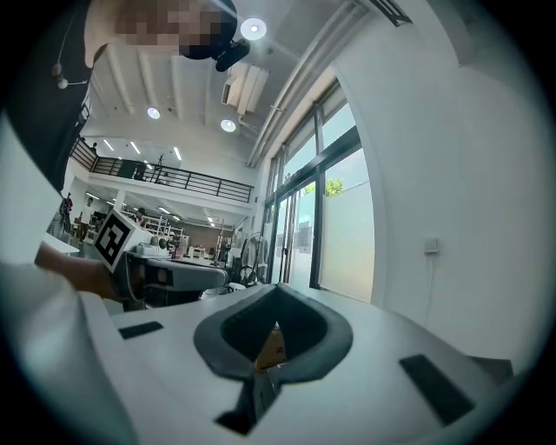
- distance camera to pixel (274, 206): 11.6 ft
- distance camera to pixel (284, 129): 10.8 ft
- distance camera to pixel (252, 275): 10.0 ft
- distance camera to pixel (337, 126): 5.9 ft
